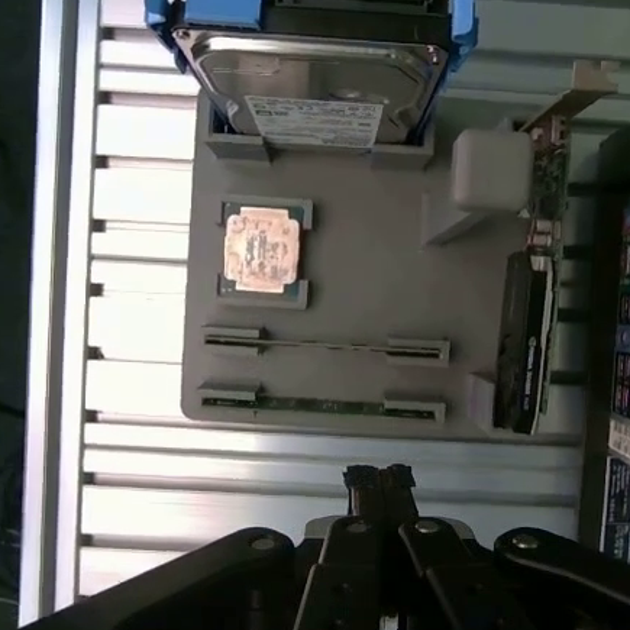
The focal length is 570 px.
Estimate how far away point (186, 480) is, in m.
0.361
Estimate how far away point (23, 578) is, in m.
0.358
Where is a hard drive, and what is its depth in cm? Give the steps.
Position in the image: (299, 64)
Edge pixels: (167, 47), (449, 74)
Size in the image = √((449 − 167)² + (74 − 47)²) = 283 px
Actual size ≈ 11.0 cm
Depth = focal length × actual size / size in the image = 570 × 11.0 / 283 = 22.2 cm
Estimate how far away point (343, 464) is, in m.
0.362
